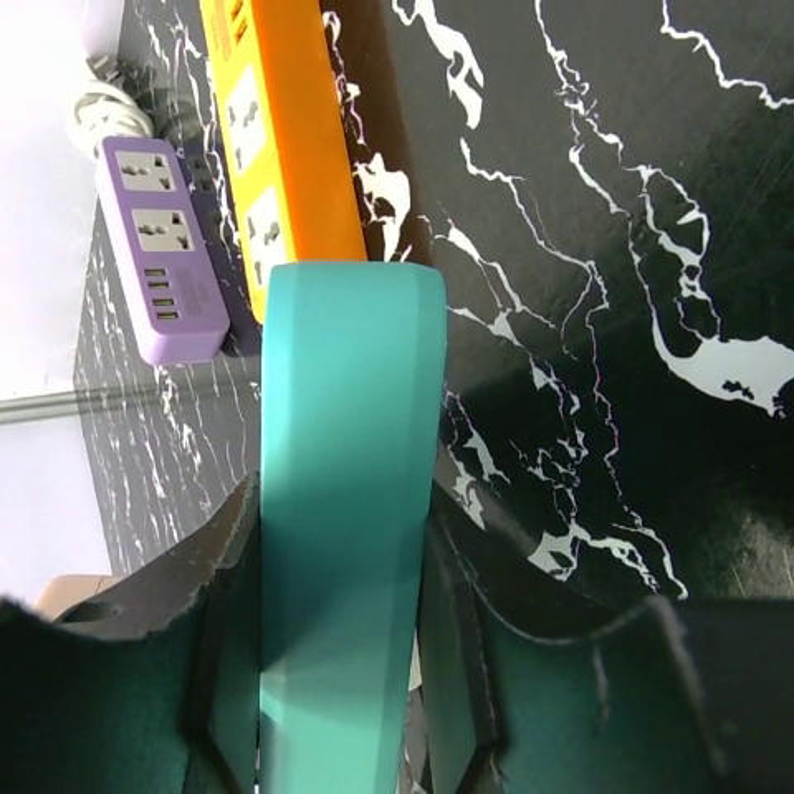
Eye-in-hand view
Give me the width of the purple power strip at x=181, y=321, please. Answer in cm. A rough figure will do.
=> 5 cm
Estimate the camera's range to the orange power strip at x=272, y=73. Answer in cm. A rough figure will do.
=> 24 cm
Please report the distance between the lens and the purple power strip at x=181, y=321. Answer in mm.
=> 374 mm
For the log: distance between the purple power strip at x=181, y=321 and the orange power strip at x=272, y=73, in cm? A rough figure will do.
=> 17 cm
